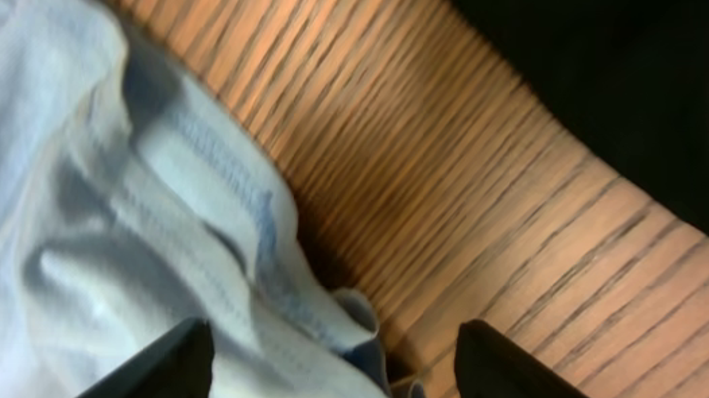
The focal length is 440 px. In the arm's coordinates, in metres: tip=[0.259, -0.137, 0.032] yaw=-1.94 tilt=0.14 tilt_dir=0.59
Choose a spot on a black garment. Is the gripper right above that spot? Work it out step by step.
Black garment: pixel (626, 22)
Spot straight below the gripper: (349, 249)
Error right in the image ≈ 0.064 m
Error up in the image ≈ 0.065 m
Image right, in the arm's axes = (cos(yaw), sin(yaw)) = (cos(-1.94), sin(-1.94)) = (-0.361, -0.933)
Image up, in the arm's axes = (-sin(yaw), cos(yaw)) = (0.933, -0.361)
Move = error right · image right + error up · image up = 0.064 · (-0.361, -0.933) + 0.065 · (0.933, -0.361) = (0.038, -0.083) m
Target = tip + move = (0.259, -0.137) + (0.038, -0.083) = (0.297, -0.220) m
Distance to move = √(0.038² + (-0.083)²) = 0.091 m
Lined up (within 0.02 m)? 0.091 ≥ 0.02, so no
